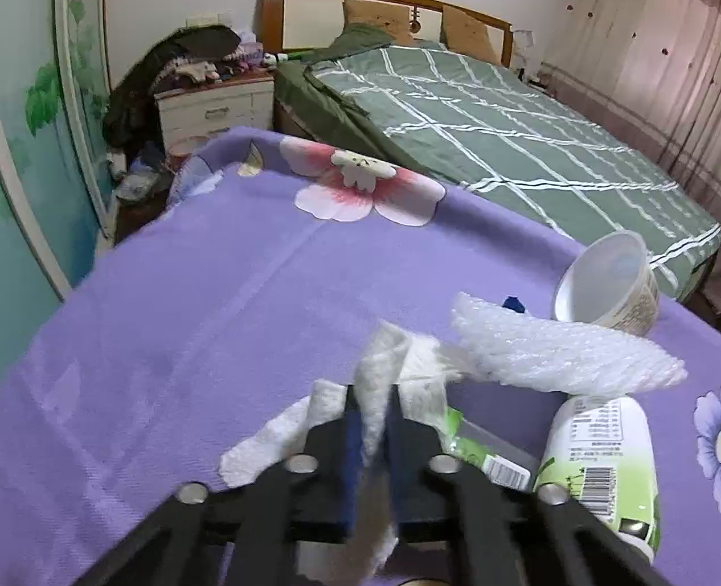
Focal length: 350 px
Question: Tell me the distance from the viewpoint to the purple blanket at <172, 325>.
Answer: About 19.8 cm.

Question: i need the depth for the cup at <609, 286>
Answer: Somewhere near 19.2 cm.

Question: The bubble wrap at <556, 347> vs the white paper towel at <373, 376>: is the first one nearer the camera? Answer yes or no.
Answer: No.

Question: Under 48 cm from the camera, the spot at pixel <282, 332>? Answer yes or no.
Answer: Yes.

Question: Please verify whether the lens is less than 12 cm from the spot at pixel <244, 377>. Answer yes or no.
Answer: No.

Question: Work out how far the spot at pixel <362, 560> is from the camera's viewpoint.
Answer: About 9.8 cm.

Question: Guess how far the spot at pixel <509, 494> is from the lens.
Answer: Somewhere near 6.7 cm.

